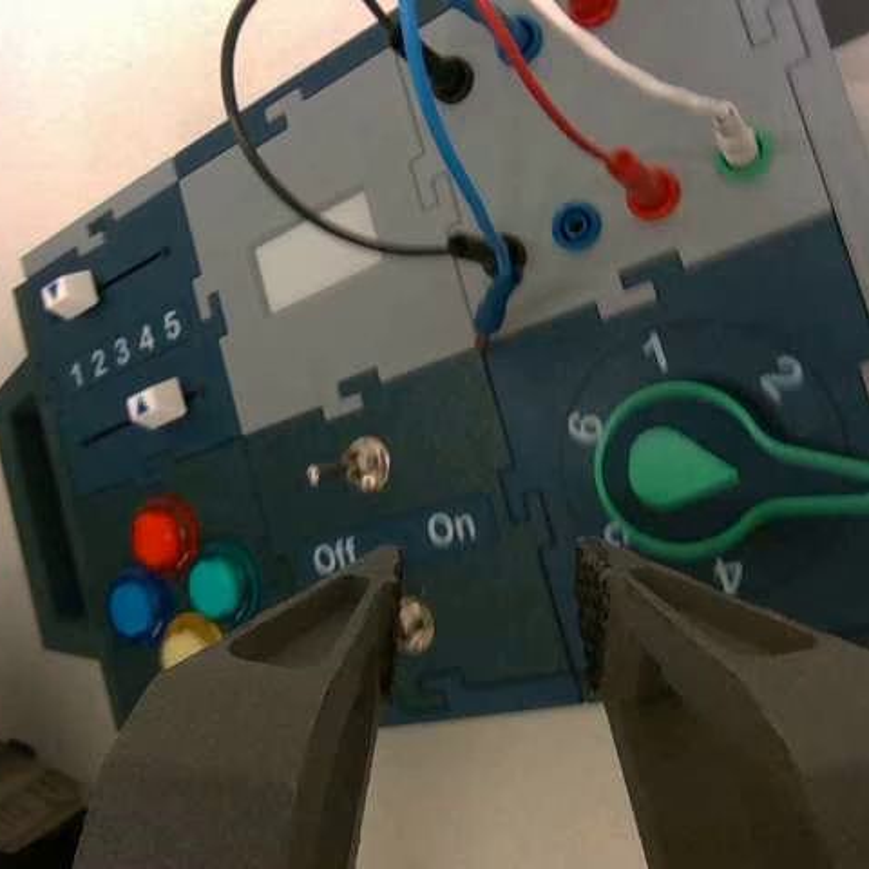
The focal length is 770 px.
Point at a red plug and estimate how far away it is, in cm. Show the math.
Position in the image: (650, 181)
Edge pixels: (613, 154), (670, 211)
Apparent size = √((670 - 613)² + (211 - 154)²) = 81 px
Physical size ≈ 2.1 cm
Distance from the camera = focal length · physical size / apparent size = 770 · 2.1 / 81 = 20.0 cm
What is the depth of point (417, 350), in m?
0.24
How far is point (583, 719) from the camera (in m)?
0.32
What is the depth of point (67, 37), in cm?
44.1
